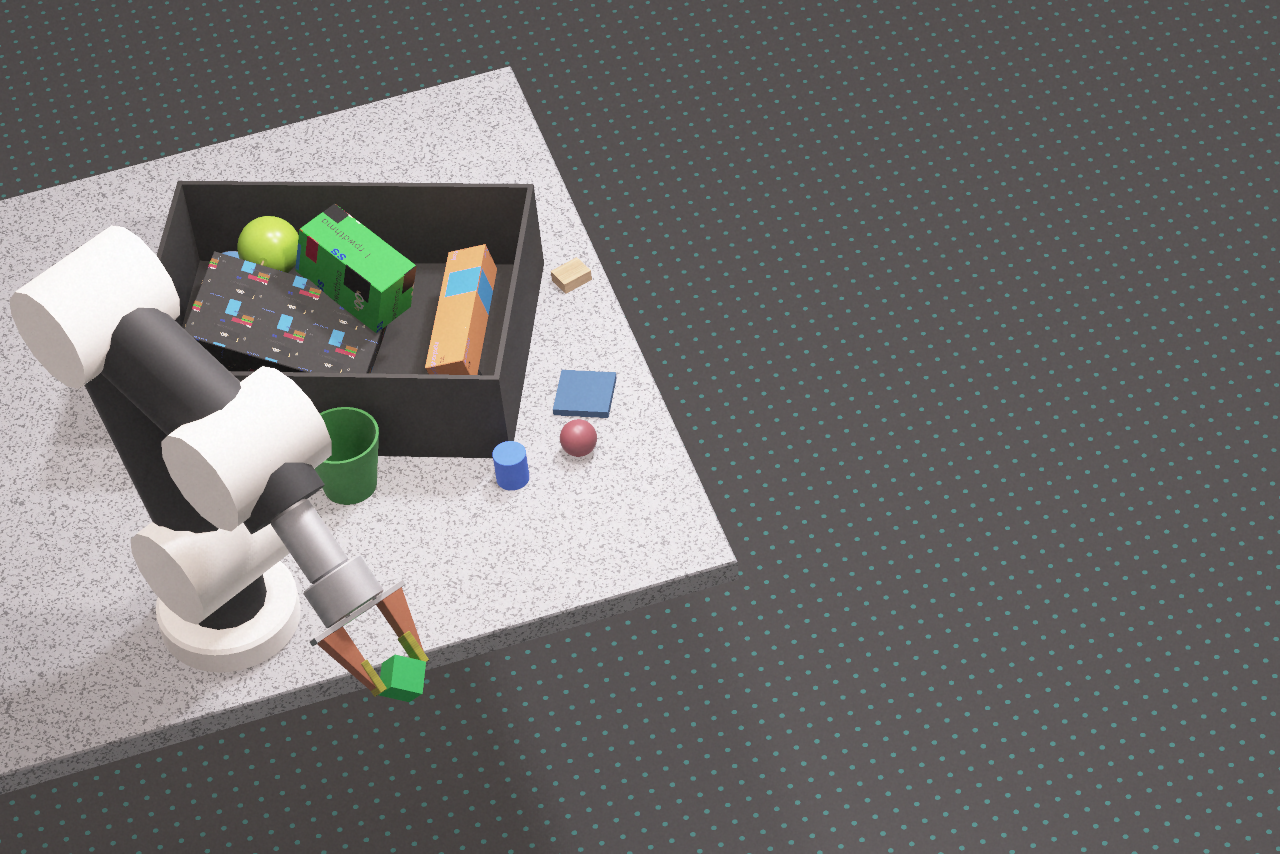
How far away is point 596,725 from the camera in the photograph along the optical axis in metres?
4.239

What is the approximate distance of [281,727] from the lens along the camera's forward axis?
4277mm

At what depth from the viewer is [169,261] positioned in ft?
12.074

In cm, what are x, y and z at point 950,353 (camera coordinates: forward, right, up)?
(464.5, 42.9, 10.2)

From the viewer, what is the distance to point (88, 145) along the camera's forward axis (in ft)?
16.704

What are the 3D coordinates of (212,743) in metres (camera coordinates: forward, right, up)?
(4.267, -0.543, -0.402)

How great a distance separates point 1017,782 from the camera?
4126mm

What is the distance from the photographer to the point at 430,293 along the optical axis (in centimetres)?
374.3

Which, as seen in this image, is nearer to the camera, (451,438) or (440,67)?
(451,438)

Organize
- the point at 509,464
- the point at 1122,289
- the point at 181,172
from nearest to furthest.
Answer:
the point at 509,464, the point at 181,172, the point at 1122,289

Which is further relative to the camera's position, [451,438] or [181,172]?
[181,172]

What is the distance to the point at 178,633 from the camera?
133.18 inches

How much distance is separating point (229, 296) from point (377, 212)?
0.212m

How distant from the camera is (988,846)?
4063mm

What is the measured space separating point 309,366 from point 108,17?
1877mm

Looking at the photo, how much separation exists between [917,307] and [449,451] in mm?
1306

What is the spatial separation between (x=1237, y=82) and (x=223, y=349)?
1982 mm
